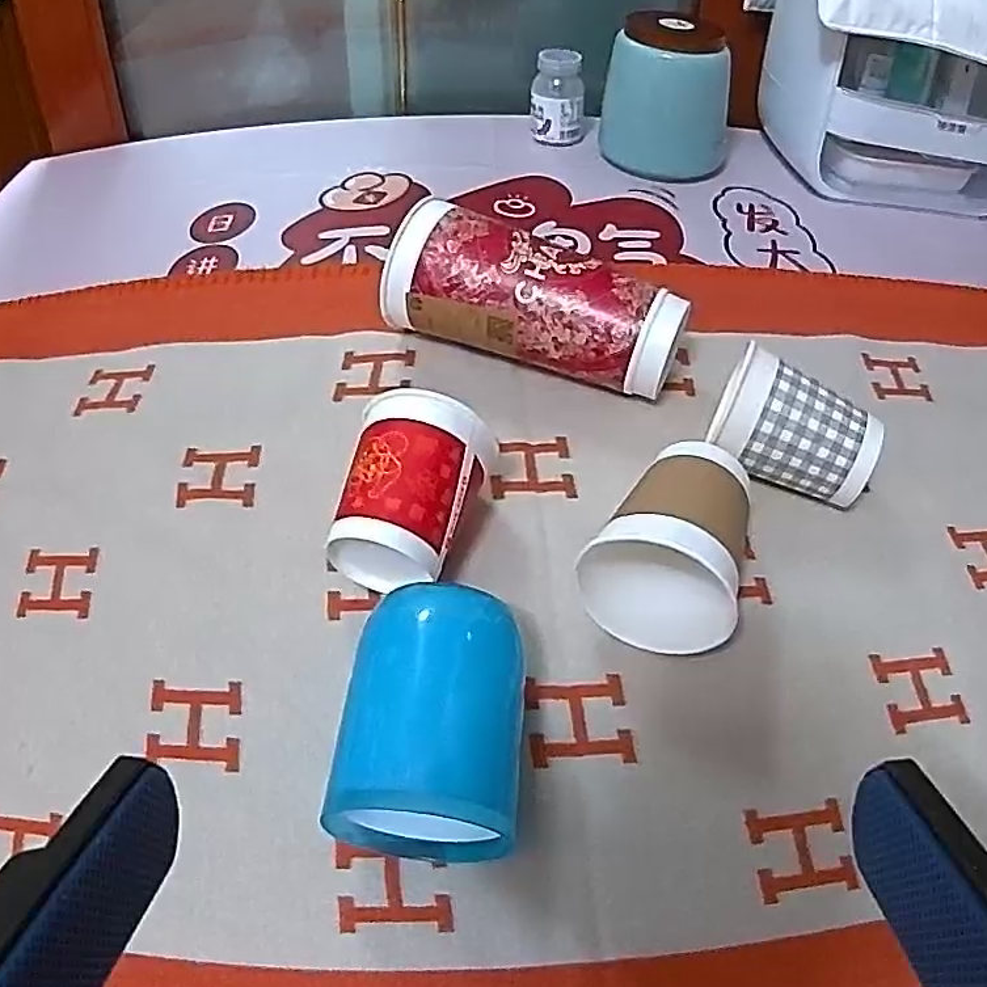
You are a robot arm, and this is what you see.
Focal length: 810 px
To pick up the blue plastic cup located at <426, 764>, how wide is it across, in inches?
Probably around 2.8 in.

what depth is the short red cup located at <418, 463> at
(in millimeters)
That's 370 mm.

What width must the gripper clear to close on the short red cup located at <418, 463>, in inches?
2.3 in

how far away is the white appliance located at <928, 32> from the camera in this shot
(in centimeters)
Somewhere near 49.2 cm.

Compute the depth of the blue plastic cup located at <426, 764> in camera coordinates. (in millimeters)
Estimated at 284 mm.

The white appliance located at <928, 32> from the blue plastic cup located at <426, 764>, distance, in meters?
Best guess: 0.652 m.

